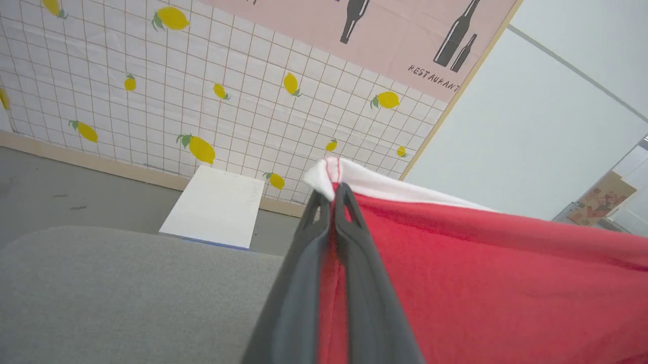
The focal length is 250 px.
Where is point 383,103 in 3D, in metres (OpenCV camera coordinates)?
(0.184, -0.207, 0.736)

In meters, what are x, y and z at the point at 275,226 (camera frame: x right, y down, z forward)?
(-0.173, 0.197, 0.921)

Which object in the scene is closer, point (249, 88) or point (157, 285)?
point (157, 285)

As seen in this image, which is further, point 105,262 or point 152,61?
point 152,61

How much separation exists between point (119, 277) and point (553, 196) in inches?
70.20

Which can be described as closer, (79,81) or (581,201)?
(79,81)

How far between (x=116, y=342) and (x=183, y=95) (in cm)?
61.3

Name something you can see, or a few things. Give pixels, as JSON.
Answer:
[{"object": "red shorts", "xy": [506, 287]}]

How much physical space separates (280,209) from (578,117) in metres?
1.315

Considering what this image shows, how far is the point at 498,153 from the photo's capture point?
1090mm

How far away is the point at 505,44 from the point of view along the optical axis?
816 mm

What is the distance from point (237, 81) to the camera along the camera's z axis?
674mm

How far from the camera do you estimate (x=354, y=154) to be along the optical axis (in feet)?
2.712

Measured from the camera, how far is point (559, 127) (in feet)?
3.364

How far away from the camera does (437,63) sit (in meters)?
0.679

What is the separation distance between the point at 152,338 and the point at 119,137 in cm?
71.8

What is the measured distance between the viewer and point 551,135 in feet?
3.445

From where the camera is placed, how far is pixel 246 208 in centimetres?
75.8
